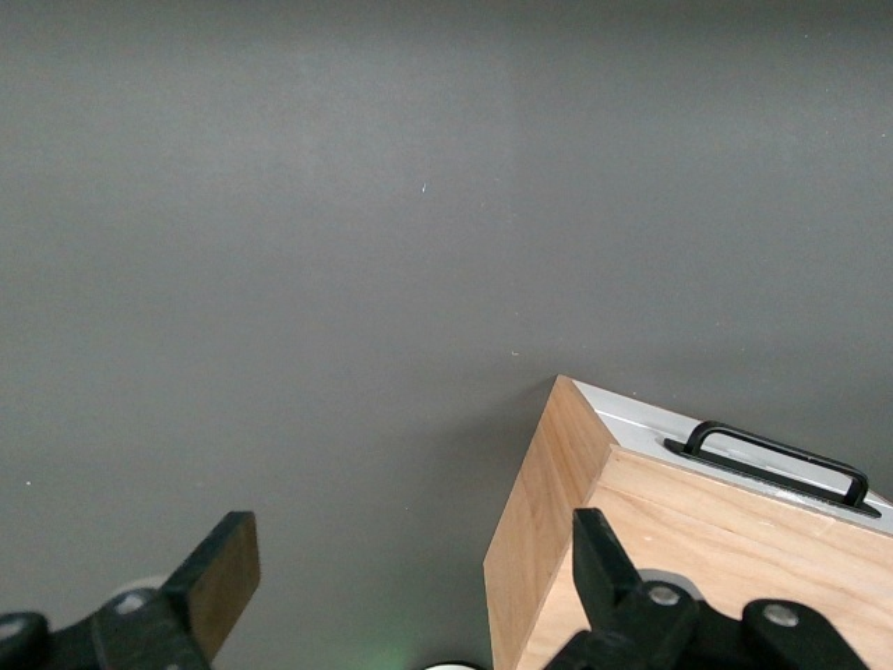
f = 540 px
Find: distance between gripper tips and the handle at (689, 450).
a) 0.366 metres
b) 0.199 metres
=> a
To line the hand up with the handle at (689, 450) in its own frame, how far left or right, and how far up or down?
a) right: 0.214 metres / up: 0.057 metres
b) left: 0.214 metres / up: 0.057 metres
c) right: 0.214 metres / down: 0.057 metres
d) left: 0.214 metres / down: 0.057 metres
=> c
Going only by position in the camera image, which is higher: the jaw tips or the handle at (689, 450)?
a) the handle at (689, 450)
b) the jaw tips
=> a
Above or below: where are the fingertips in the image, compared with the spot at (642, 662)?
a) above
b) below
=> a
